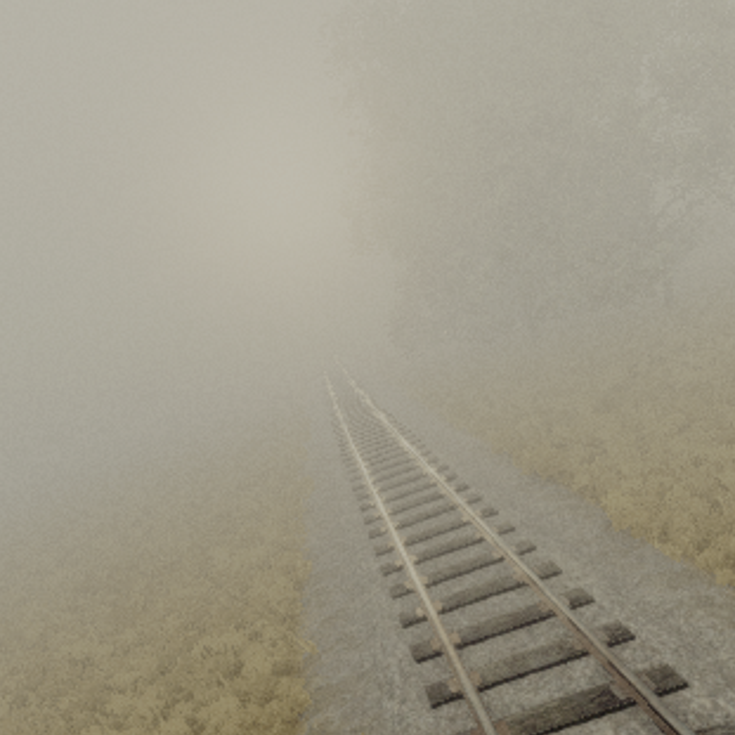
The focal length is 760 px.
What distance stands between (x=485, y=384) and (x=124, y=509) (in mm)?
17110

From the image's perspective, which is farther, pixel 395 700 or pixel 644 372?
pixel 644 372

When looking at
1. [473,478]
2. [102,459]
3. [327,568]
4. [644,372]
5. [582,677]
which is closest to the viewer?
[582,677]

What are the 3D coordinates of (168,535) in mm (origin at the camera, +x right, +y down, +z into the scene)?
(-6525, 5585, 23966)

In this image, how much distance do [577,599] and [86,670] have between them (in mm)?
10352

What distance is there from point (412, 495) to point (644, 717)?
11.2 metres

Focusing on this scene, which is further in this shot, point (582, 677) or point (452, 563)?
point (452, 563)

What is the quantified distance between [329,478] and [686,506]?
13055 millimetres

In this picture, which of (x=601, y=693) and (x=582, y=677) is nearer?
(x=601, y=693)

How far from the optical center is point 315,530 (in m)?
18.3

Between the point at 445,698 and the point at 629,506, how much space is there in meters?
5.26

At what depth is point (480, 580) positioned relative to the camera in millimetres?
11555

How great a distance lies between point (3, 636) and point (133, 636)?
541cm

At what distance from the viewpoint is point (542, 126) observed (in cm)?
3390

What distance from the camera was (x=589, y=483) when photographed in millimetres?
15133

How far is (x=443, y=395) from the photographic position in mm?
33561

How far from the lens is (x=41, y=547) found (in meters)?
30.7

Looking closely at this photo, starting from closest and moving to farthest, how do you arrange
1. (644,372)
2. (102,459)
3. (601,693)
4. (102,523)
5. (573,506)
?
(601,693) < (573,506) < (644,372) < (102,523) < (102,459)
